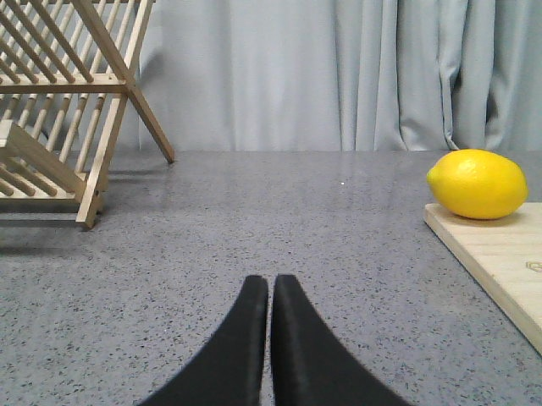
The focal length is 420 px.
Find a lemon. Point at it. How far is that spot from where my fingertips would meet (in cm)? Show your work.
Where the fingertips would meet: pixel (270, 304), depth: about 11.6 cm
Lemon: pixel (478, 183), depth: about 36.6 cm
Forward = object depth - fingertip depth = 36.6 - 11.6 = 25.0 cm
Right of the fingertips: about 18.0 cm
Down from the fingertips: about -3.6 cm
Distance = sqrt(forward^2 + right^2 + down^2) = sqrt(25.0^2 + 18.0^2 + (-3.6)^2) = 31.0 cm
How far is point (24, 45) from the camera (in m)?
0.456
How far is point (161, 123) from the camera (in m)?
0.760
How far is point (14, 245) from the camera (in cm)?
40.4
